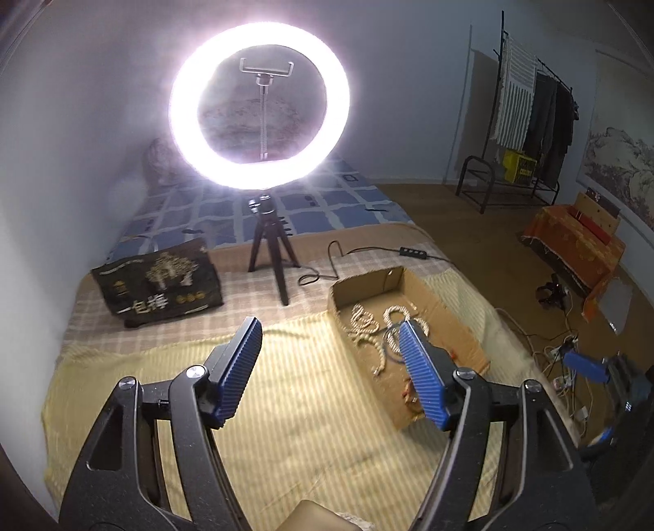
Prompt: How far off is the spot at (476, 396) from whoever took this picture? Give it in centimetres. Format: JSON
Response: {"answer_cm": 6.0}

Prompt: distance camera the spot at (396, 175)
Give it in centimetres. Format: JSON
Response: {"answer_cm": 194.6}

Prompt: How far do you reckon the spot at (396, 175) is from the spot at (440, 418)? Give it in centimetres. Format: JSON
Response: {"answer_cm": 209.0}

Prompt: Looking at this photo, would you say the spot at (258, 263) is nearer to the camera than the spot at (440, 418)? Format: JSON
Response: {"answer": false}

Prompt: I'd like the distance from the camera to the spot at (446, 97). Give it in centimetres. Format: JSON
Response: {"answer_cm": 156.8}

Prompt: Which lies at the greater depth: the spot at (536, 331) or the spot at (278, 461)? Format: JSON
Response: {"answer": "spot at (536, 331)"}

